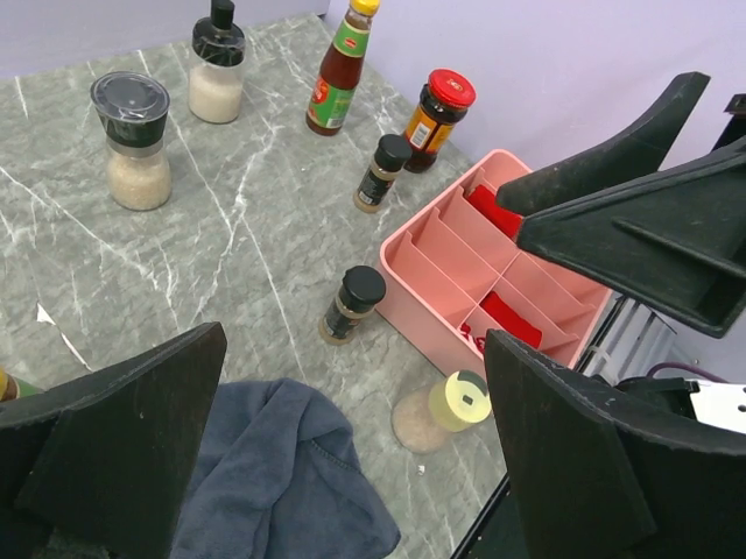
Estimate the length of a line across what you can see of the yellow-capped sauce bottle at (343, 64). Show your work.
Actual span ≈ 4.7 cm
Edge pixels: (324, 59), (360, 70)
Span in the image = sqrt((360 - 324)^2 + (70 - 59)^2) = 38 px
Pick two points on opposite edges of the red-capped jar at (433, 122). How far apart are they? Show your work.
Actual span ≈ 5.4 cm
Edge pixels: (415, 110), (449, 132)
Span in the image = sqrt((449 - 415)^2 + (132 - 110)^2) = 40 px
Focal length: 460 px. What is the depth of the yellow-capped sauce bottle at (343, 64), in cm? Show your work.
Depth = focal length * actual span / span in the image = 460 * 4.7 / 38 = 56.9 cm
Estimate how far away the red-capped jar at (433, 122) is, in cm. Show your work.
Depth = focal length * actual span / span in the image = 460 * 5.4 / 40 = 62.1 cm
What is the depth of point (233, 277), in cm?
49.2
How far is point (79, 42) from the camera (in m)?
0.549
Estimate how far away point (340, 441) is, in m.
0.433
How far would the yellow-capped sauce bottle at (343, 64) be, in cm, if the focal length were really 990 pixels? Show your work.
Depth = focal length * actual span / span in the image = 990 * 4.7 / 38 = 122.4 cm
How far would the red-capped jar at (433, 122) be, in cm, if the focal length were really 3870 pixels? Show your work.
Depth = focal length * actual span / span in the image = 3870 * 5.4 / 40 = 522.5 cm
